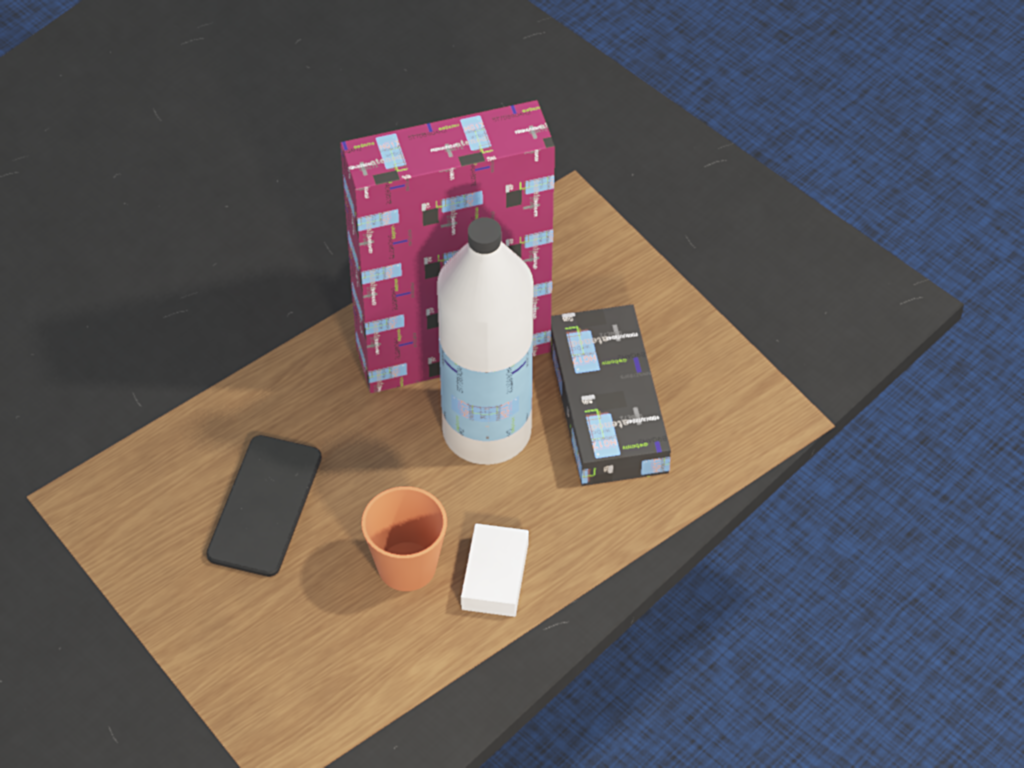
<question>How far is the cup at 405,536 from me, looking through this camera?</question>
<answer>2.59 meters</answer>
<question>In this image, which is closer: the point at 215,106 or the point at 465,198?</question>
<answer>the point at 465,198</answer>
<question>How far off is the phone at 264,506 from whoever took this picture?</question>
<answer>2.61 meters</answer>
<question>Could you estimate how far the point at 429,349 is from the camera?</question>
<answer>2.67 meters</answer>
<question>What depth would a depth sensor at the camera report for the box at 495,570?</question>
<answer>2.55 meters</answer>
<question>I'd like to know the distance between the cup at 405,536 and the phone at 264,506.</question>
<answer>0.14 meters</answer>
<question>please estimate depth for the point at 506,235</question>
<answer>2.56 meters</answer>
